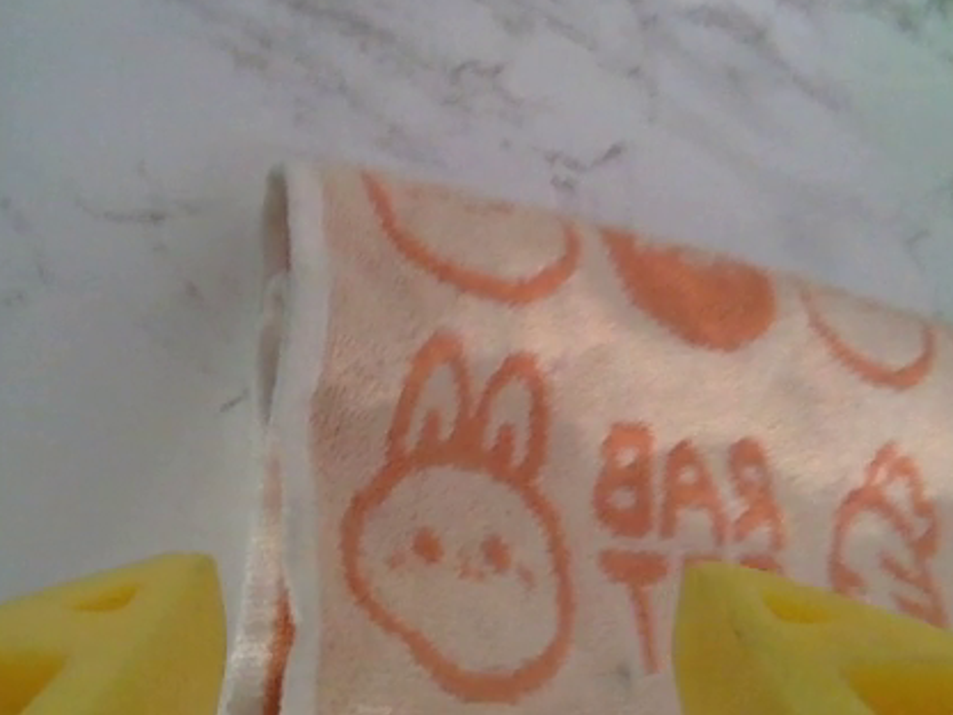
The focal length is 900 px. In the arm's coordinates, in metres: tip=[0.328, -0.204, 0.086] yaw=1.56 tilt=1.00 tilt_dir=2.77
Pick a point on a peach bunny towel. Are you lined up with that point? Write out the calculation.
Peach bunny towel: pixel (676, 539)
Spot straight below the gripper: (296, 629)
Offset right in the picture ≈ 0.086 m
Offset up in the picture ≈ 0.022 m
Picture right, in the arm's axes = (cos(yaw), sin(yaw)) = (cos(1.56), sin(1.56)) = (0.011, 1.000)
Picture up, in the arm's axes = (-sin(yaw), cos(yaw)) = (-1.000, 0.011)
Move = offset right · picture right + offset up · picture up = 0.086 · (0.011, 1.000) + 0.022 · (-1.000, 0.011) = (-0.021, 0.086) m
Target = tip + move = (0.328, -0.204) + (-0.021, 0.086) = (0.307, -0.118) m
Distance to move = √((-0.021)² + 0.086²) = 0.089 m
Lined up (within 0.02 m)? 0.089 ≥ 0.02, so no
